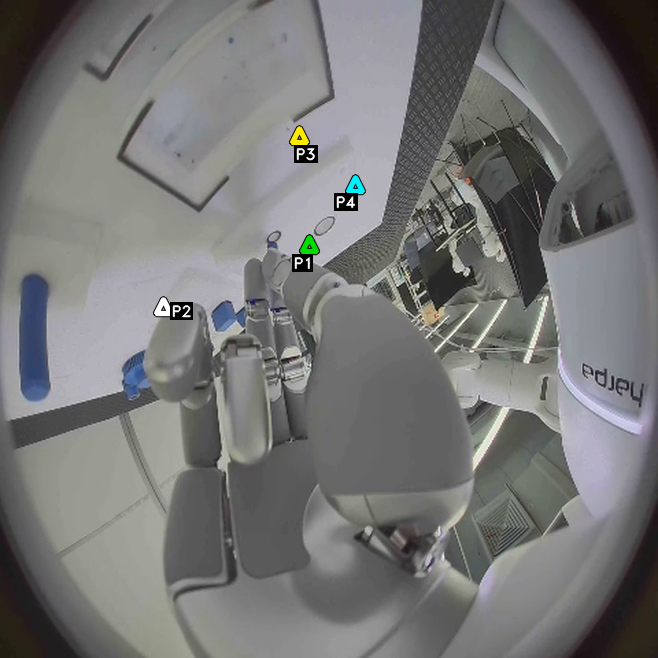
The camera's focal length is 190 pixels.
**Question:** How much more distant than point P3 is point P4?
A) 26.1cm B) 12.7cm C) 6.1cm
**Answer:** C

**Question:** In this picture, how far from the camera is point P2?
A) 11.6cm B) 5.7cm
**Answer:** A

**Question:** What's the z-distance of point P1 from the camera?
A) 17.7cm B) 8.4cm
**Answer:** A

